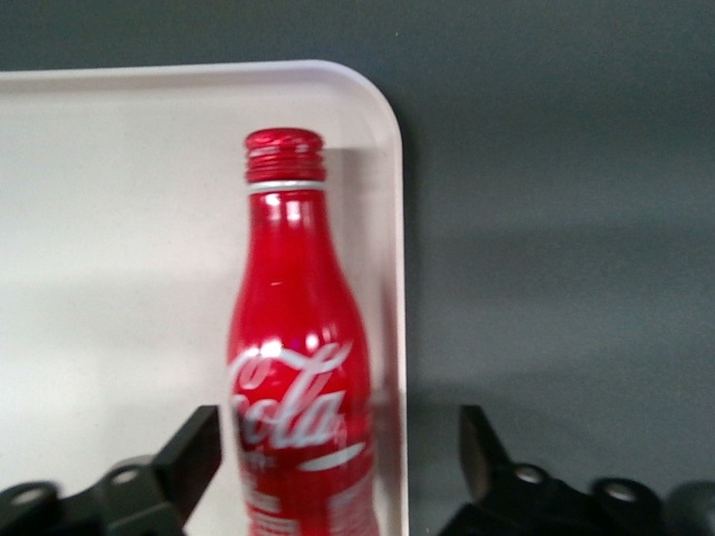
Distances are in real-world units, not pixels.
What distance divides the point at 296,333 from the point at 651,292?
15.5 centimetres

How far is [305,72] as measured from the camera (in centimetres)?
17.5

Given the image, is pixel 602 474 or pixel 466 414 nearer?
pixel 466 414

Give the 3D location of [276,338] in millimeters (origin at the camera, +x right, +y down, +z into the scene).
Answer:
(-28, 23, 138)

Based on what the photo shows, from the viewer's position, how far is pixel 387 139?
17.7 centimetres

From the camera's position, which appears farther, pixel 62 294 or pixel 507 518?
pixel 62 294

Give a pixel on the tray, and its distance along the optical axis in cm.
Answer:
(113, 225), 18.6 cm

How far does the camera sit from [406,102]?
0.181 m

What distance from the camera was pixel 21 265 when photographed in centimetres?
18.9

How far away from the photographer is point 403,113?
18.1cm

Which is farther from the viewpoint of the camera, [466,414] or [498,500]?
[466,414]

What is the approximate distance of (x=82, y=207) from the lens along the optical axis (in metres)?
0.186

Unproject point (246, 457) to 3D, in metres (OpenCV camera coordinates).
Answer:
(-0.039, 0.064, 0.144)

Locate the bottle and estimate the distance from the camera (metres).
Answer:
(293, 336), 0.138 metres

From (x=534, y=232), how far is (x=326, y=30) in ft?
0.401

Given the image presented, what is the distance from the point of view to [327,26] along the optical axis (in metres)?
0.178

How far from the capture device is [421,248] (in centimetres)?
18.6

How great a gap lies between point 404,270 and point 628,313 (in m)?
0.100

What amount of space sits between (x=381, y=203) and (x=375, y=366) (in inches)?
2.80
